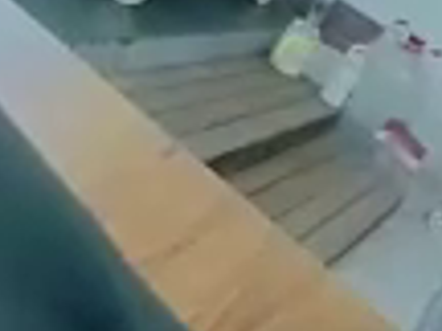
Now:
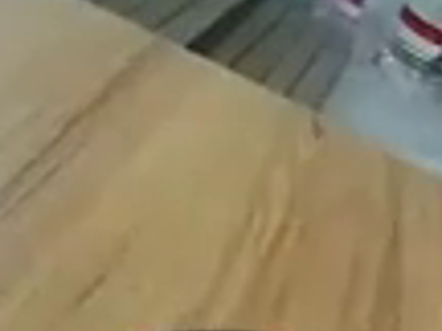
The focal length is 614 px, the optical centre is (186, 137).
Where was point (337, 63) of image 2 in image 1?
[380, 211]
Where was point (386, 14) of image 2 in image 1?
out of view
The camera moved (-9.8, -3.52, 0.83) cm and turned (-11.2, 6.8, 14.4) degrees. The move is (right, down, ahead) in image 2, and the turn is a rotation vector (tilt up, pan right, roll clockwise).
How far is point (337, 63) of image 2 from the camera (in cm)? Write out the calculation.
Same point in image 1: (380, 211)
Lens distortion: too large to triangulate
Depth by eye ≈ 186.7 cm
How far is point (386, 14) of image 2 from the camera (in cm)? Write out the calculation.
Same point in image 1: out of view, so can't triangulate
Depth by eye ≈ 201.3 cm
